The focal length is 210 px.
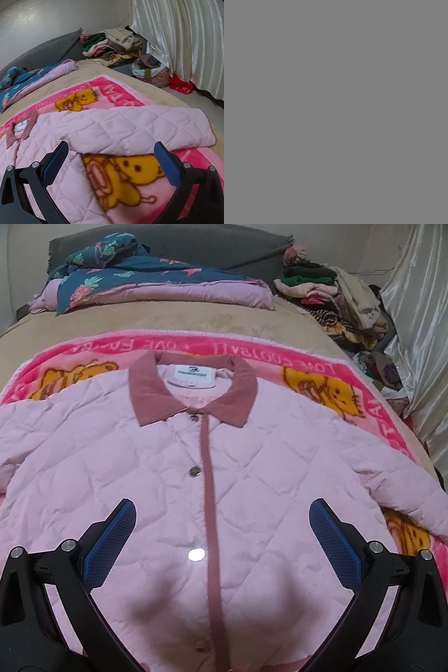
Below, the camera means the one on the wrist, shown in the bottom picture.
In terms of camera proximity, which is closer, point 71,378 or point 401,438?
point 71,378

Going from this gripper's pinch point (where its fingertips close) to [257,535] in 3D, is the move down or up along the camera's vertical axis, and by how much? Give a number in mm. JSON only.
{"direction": "down", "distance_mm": 64}

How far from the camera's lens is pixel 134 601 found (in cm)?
14.8

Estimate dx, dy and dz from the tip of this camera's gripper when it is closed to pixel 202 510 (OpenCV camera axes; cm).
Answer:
(-2.2, 3.8, 9.7)

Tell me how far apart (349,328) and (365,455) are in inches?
59.88

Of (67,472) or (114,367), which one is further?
(114,367)

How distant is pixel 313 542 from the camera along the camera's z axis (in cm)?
21.6

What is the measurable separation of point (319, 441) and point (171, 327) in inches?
23.41

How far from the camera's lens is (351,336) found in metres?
1.272

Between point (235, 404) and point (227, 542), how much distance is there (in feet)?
0.719

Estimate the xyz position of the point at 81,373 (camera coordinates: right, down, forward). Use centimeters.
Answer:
(-31.8, -16.3, 37.1)

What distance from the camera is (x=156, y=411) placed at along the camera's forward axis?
0.308 meters

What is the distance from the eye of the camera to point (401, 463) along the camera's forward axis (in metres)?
0.306

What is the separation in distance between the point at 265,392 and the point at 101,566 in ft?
1.221

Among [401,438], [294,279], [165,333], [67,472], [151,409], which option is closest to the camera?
[67,472]

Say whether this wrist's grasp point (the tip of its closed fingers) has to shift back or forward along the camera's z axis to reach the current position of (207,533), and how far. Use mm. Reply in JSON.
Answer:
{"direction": "forward", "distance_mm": 79}

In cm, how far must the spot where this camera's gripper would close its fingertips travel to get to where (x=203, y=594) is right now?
11.6

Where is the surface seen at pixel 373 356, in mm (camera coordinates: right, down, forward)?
(1148, -690, 1216)

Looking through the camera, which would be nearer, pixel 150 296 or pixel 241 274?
pixel 150 296

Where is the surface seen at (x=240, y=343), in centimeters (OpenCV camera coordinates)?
(4.9, -29.6, 54.7)

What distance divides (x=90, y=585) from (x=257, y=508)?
0.675ft

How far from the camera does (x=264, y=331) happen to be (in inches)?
27.94

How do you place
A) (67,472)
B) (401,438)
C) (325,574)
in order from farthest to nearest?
(401,438) → (67,472) → (325,574)

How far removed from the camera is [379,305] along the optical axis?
1.099 m

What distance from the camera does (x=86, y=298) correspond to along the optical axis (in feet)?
2.338

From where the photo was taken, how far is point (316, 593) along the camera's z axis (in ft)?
0.577

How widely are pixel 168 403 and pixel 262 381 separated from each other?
0.193 m
